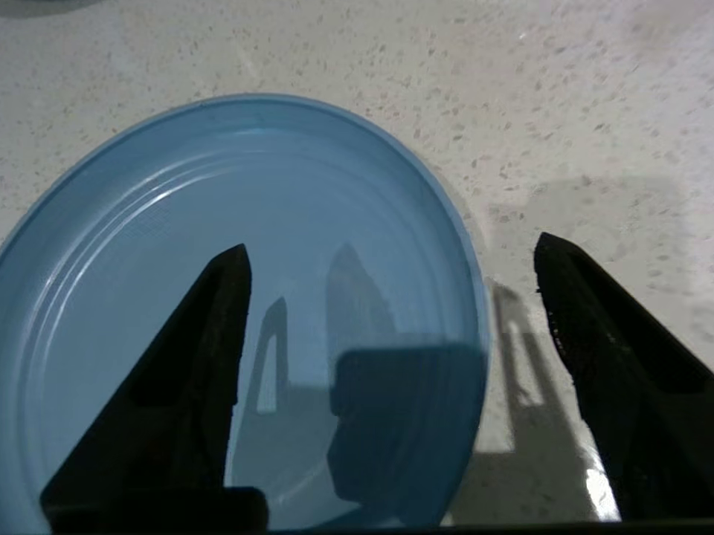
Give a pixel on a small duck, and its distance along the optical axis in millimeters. Small duck not found.
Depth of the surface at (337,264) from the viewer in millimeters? 184 millimetres.
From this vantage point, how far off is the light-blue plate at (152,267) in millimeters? 204 millimetres.
